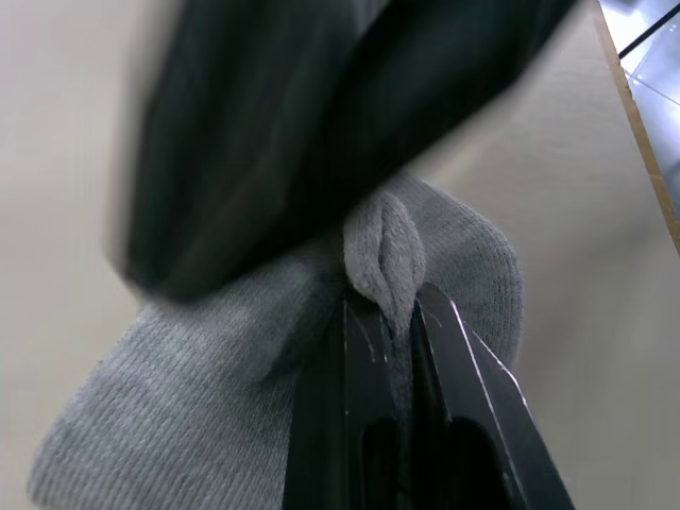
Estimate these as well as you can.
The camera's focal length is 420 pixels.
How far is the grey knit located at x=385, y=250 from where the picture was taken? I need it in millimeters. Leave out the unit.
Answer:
88
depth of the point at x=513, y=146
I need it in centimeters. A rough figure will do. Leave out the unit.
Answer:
14
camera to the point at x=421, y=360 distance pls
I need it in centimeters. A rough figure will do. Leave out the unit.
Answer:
7
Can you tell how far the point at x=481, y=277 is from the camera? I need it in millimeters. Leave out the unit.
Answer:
92
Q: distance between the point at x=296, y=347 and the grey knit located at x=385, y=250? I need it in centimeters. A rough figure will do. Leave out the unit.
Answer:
3
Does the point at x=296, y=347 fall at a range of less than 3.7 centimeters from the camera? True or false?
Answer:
False
